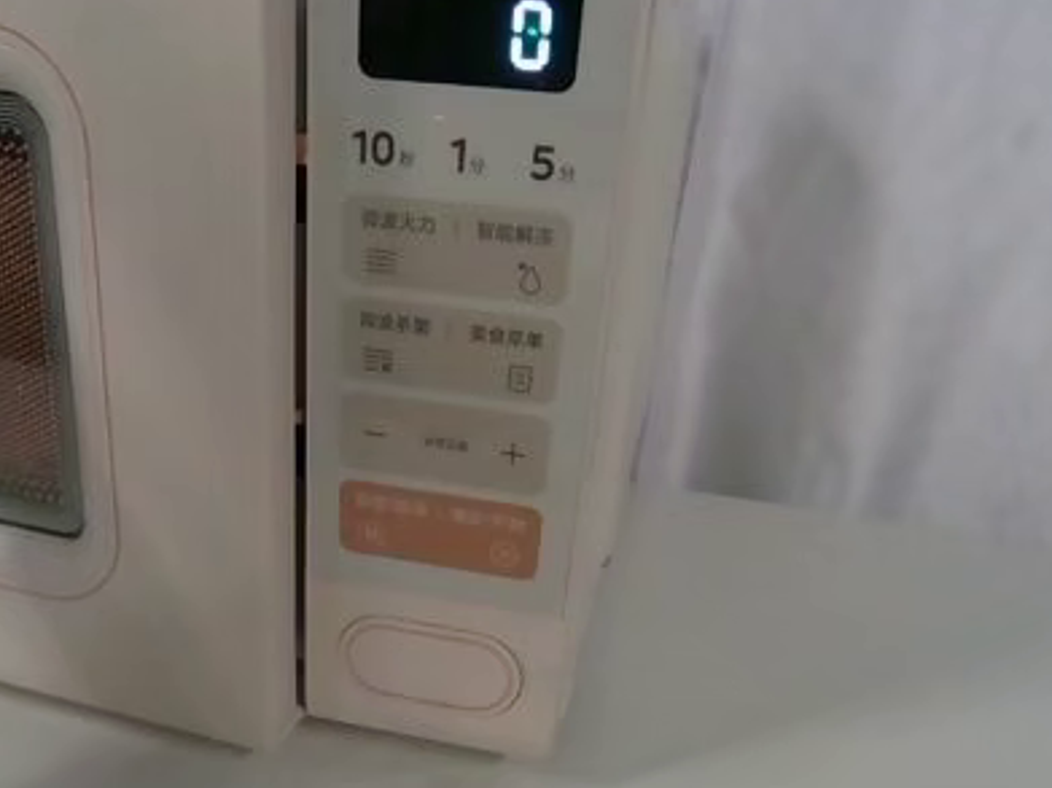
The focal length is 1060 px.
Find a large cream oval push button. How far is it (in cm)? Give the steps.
Location: (407, 660)
Edges: (346, 650), (521, 680)
Size in pixels = sqrt((521 - 346)^2 + (680 - 650)^2) = 178 px
Actual size ≈ 5.5 cm
Distance = focal length * actual size / size in pixels = 1060 * 5.5 / 178 = 32.8 cm
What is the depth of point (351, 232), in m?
0.274
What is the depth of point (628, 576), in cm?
47.3
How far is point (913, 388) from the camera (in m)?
0.594
